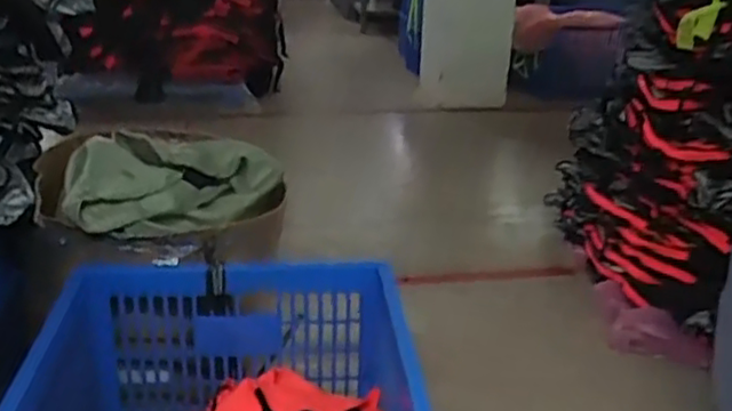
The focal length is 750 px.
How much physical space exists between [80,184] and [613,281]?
1564 millimetres

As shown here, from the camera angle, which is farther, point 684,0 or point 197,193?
point 684,0

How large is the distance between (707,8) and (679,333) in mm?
892

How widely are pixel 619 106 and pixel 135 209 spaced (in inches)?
67.43

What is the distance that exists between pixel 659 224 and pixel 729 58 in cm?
49.8

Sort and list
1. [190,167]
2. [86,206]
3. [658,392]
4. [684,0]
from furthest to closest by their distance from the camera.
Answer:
[684,0] > [658,392] > [190,167] > [86,206]

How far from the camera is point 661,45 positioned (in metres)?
2.227

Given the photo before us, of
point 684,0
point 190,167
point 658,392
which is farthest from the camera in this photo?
point 684,0

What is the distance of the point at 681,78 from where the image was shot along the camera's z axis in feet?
7.120

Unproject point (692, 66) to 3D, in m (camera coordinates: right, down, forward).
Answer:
(0.916, -0.390, 2.117)

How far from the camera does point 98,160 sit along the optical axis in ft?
5.015

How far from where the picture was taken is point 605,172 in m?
2.550

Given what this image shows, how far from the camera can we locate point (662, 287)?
2169 mm

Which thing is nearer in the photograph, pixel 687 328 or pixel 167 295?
pixel 167 295

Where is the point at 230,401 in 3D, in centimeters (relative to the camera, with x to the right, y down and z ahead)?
(-25.5, 37.0, 142.3)

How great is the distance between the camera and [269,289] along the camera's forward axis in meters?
1.496

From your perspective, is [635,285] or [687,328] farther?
[635,285]

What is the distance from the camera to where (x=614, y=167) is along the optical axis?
254.0cm

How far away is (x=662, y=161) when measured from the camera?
2.228 m

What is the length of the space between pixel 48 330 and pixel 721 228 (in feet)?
5.276

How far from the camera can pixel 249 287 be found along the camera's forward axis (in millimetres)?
1490

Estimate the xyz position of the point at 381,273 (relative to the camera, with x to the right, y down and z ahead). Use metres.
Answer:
(0.030, 0.132, 1.469)

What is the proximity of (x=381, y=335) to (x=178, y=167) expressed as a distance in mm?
607
